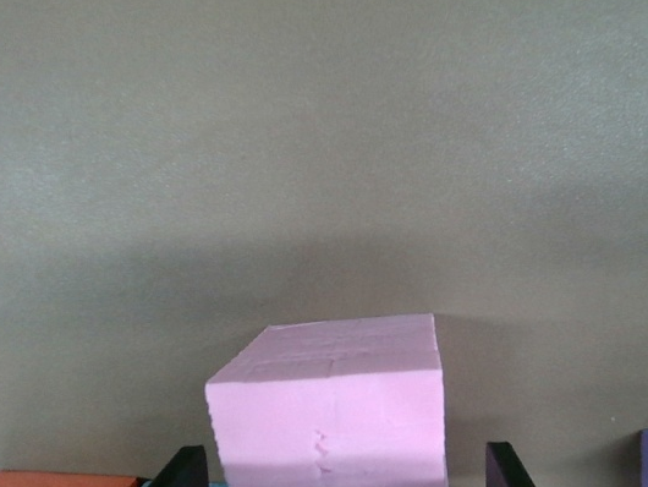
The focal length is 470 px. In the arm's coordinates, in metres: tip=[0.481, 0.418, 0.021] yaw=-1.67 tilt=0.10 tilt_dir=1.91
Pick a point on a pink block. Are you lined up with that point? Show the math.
Pink block: at (334, 442)
Where the gripper would land: (347, 452)
Gap right in the image ≈ 0.002 m
Gap up in the image ≈ 0.023 m
Image right, in the arm's axes = (cos(yaw), sin(yaw)) = (cos(-1.67), sin(-1.67)) = (-0.099, -0.995)
Image up, in the arm's axes = (-sin(yaw), cos(yaw)) = (0.995, -0.099)
Move = gap right × image right + gap up × image up = 0.002 × (-0.099, -0.995) + 0.023 × (0.995, -0.099) = (0.023, -0.004) m
Target = tip + move = (0.481, 0.418) + (0.023, -0.004) = (0.504, 0.414) m
Length of the move = √(0.023² + (-0.004)²) = 0.023 m
Lined up (within 0.02 m)? 0.023 ≥ 0.02, so no
